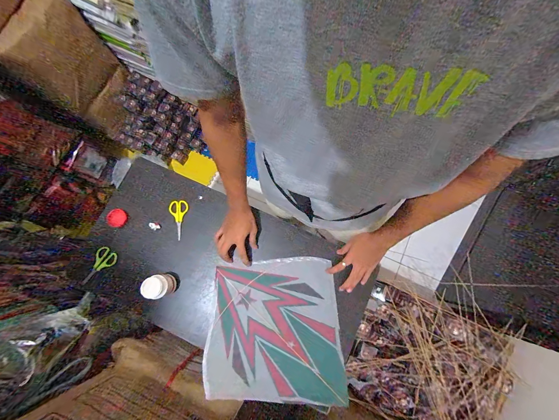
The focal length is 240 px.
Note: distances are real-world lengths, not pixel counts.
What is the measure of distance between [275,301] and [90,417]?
1.729 ft

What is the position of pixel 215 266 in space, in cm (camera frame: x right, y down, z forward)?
(-17.6, 15.7, 67.1)

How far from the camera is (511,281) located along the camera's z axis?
0.841 meters

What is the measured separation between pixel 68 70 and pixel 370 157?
1370 mm

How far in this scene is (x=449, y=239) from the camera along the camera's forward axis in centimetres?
141.4

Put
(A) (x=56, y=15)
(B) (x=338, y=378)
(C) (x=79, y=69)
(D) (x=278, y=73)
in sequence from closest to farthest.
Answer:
1. (D) (x=278, y=73)
2. (B) (x=338, y=378)
3. (A) (x=56, y=15)
4. (C) (x=79, y=69)

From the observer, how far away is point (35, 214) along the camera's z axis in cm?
107.1

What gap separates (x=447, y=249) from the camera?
54.68 inches

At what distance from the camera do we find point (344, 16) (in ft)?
0.564

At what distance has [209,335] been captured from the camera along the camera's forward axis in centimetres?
63.0

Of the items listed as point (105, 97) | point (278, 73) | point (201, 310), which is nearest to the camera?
point (278, 73)

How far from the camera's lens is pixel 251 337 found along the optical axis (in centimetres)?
63.9

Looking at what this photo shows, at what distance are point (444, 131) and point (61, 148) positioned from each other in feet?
4.679

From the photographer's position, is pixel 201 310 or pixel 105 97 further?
pixel 105 97

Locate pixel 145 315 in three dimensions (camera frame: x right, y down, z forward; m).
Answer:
(-0.448, 0.353, 0.810)

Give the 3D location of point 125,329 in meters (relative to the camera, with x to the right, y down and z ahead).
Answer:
(-0.477, 0.369, 0.753)

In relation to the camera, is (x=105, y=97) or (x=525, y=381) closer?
(x=525, y=381)

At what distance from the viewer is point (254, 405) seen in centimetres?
71.5

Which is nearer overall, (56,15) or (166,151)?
(56,15)

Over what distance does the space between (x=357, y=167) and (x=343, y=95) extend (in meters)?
0.117

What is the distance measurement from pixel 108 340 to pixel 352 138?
85.3cm

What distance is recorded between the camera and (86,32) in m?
1.110

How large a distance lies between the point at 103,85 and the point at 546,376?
2.328 meters
